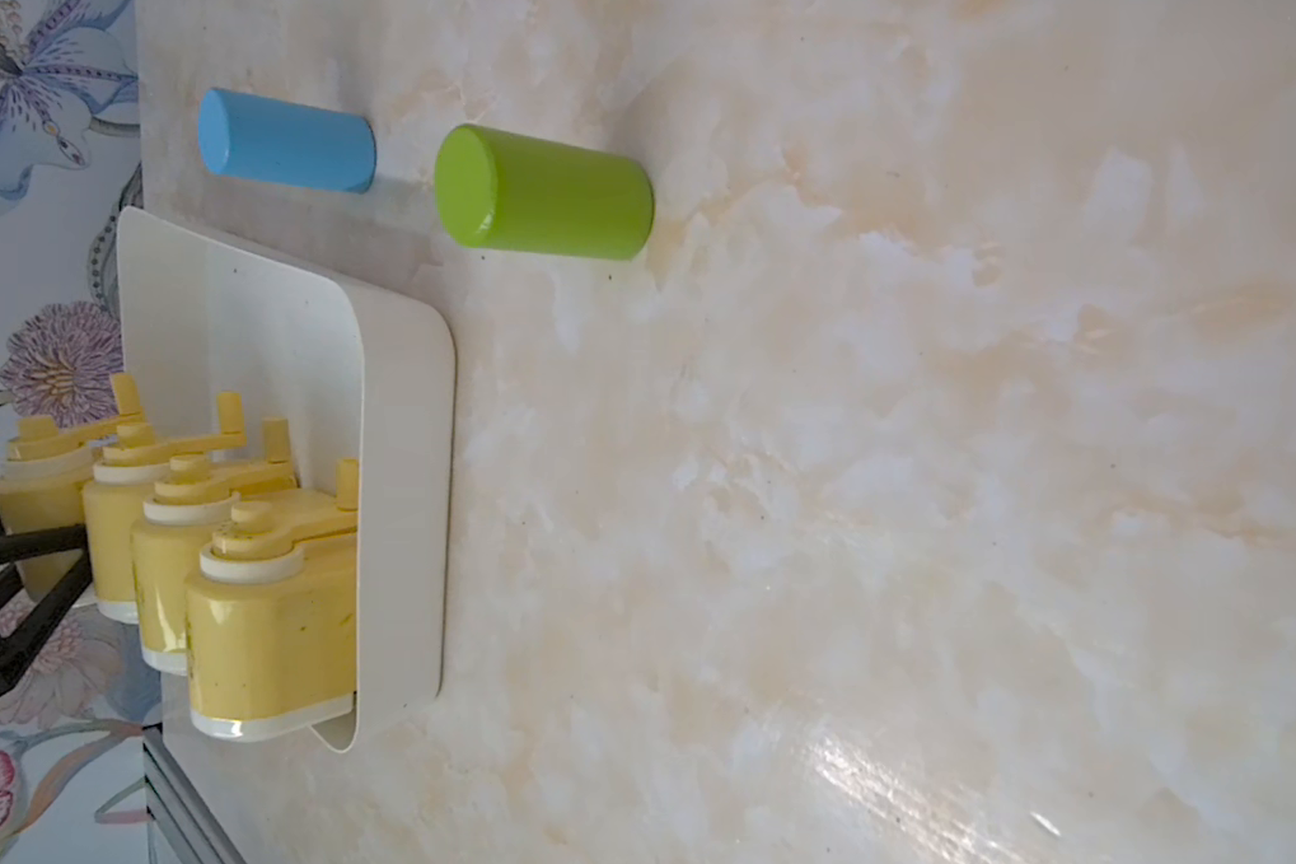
Would 'it's to the left of the small blue cylinder at x=270, y=141' be a correct hint for locating the green cylinder at x=524, y=195 in this photo?
Answer: no
If this photo were rotated 90 degrees counterclockwise, would the green cylinder at x=524, y=195 be below or above the small blue cylinder at x=270, y=141?
Answer: above
